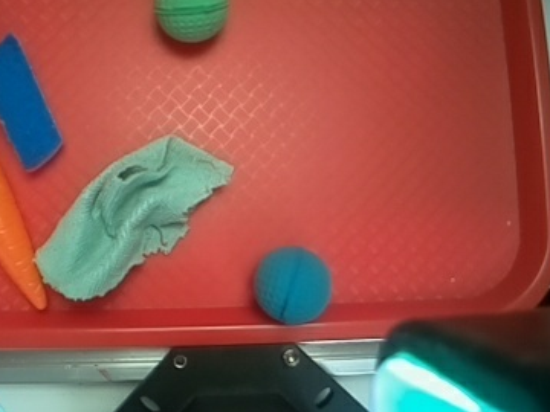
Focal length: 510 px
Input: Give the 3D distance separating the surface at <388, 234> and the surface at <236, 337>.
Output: ~10.8 cm
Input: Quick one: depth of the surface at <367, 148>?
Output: ~30.8 cm
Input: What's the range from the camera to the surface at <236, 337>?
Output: ~27.0 cm
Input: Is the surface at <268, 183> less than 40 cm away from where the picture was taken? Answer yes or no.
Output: Yes
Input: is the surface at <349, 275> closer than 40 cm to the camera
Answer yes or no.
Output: Yes
